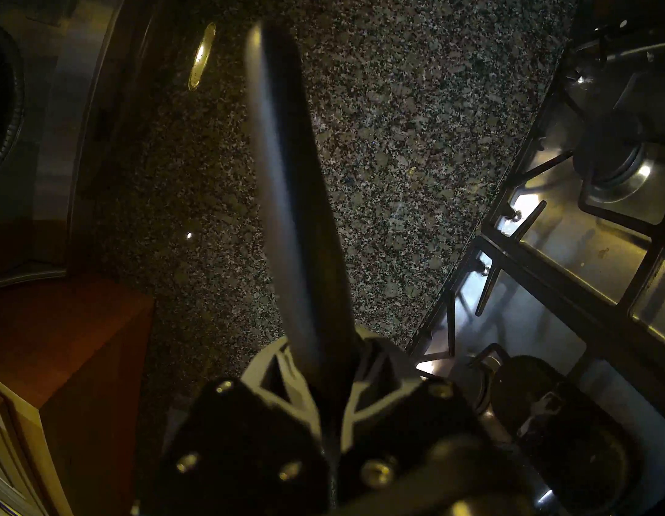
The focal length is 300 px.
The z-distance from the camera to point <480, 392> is three hundred two millimetres.
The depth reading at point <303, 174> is seventy-nine millimetres.
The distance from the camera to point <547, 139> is three hundred twenty-four millimetres.
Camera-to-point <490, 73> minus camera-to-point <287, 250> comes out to three hundred five millimetres.
